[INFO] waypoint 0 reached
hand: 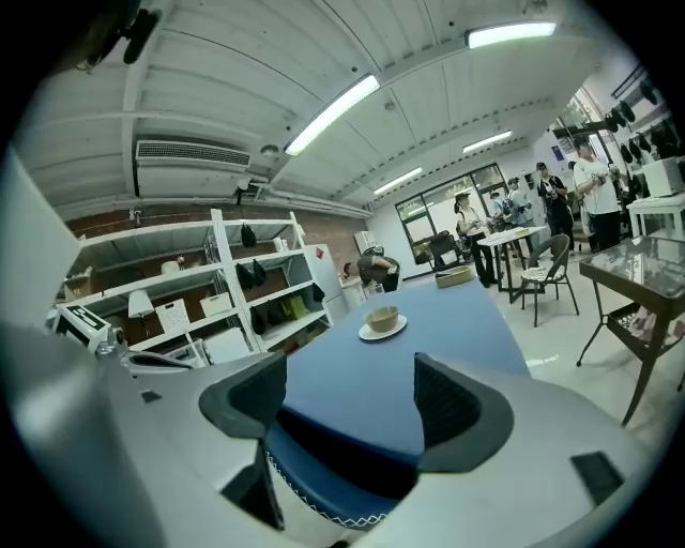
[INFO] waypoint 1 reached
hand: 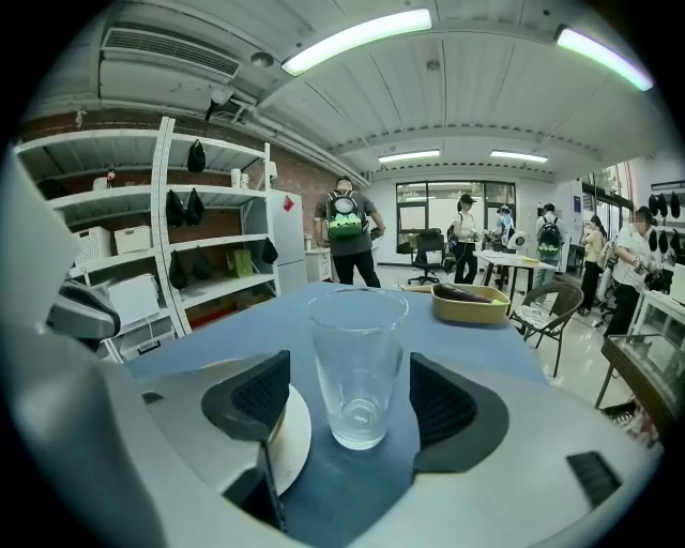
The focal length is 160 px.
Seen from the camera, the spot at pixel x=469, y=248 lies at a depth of 1.9 m.
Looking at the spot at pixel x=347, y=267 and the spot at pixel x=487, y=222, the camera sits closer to the spot at pixel x=347, y=267.
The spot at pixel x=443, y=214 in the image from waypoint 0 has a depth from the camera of 4.4 m.
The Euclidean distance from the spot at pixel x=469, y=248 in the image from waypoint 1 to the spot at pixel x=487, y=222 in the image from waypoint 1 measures 2.9 m.
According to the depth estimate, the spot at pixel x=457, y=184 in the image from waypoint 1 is 3.6 m from the camera.
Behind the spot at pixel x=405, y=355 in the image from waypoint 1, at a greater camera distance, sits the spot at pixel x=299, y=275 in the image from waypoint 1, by 1.8 m.
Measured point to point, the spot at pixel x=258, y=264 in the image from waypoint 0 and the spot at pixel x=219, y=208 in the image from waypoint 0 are 1.3 m apart.
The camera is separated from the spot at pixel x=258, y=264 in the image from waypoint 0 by 1.5 m.
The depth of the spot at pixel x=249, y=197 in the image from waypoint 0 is 2.1 m.
